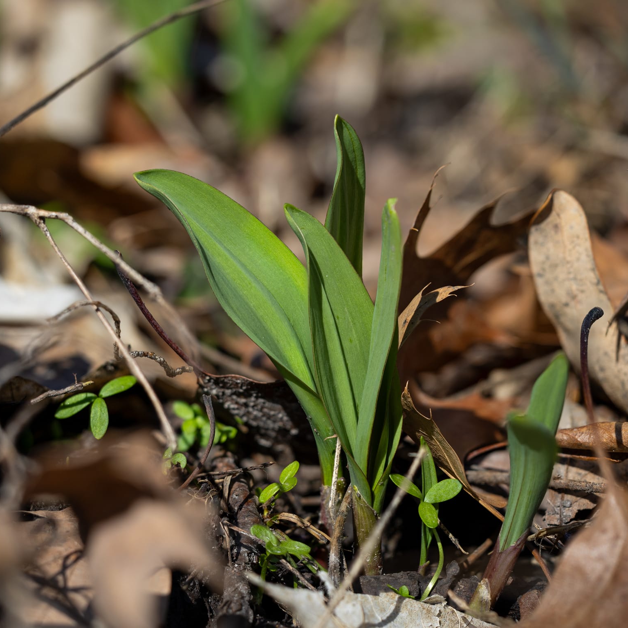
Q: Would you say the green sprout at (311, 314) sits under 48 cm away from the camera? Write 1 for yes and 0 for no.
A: 1
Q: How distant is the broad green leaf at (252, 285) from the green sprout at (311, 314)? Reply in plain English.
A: The Euclidean distance from the green sprout at (311, 314) to the broad green leaf at (252, 285) measures 2.5 cm.
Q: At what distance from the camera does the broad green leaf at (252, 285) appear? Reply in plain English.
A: In camera coordinates, the broad green leaf at (252, 285) has a depth of 21.1 cm.
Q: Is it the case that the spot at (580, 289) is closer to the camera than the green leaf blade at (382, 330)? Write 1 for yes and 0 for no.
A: 0
